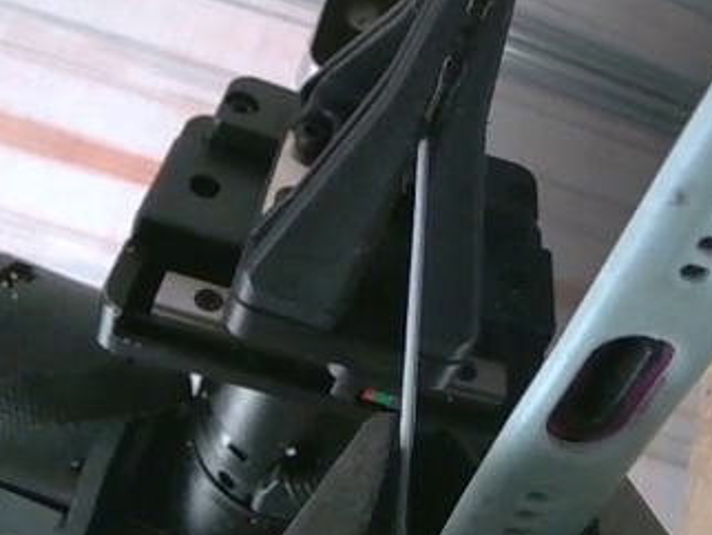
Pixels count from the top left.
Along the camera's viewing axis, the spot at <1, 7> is 87.1 cm out.
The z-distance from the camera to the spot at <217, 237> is 18.5 cm.
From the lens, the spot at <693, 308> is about 6.2 cm away.
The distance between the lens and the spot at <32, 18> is 86.9 cm.
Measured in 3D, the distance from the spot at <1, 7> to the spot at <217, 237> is 79.4 cm.
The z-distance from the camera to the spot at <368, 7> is 23.4 cm.
